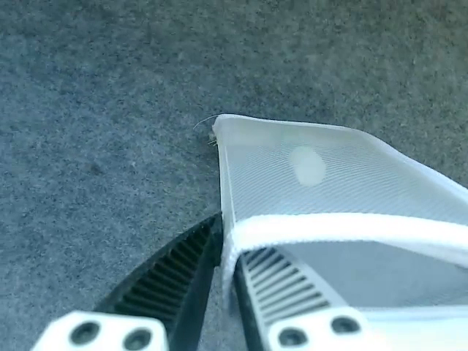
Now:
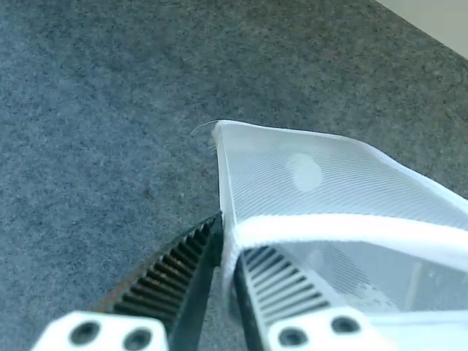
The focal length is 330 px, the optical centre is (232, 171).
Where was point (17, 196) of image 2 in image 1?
out of view
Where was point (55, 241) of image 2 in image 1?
[8, 237]
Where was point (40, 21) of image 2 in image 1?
out of view
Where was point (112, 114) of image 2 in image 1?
[38, 87]
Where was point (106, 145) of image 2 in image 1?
[39, 124]
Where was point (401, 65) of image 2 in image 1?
out of view
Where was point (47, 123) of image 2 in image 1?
out of view
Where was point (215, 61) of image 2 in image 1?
out of view
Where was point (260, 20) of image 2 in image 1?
out of view
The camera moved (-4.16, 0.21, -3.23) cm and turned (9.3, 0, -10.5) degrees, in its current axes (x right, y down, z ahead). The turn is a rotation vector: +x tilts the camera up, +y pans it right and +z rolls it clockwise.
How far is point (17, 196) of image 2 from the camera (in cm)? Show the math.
In image 1: out of view, so can't triangulate
Estimated depth ≈ 32.4 cm
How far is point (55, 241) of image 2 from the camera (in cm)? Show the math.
In image 1: (8, 237)
Lens distortion: small
Corrected for the turn = (8, 237) rotated by (-9.3, 0, 10.5) degrees = (-14, 250)
Parallax in x = -14 − 55 = -69 px
Pixels from centre = -14 − 232 = -246 px
Depth = (focal length × move right − pixels from centre × move ahead) ÷ parallax = (330 × (-4.16) − (-246) × (-3.23)) ÷ (-69) = (-1372.8 − 794.58) ÷ (-69) = -2167.38 ÷ (-69) = 31.4 cm
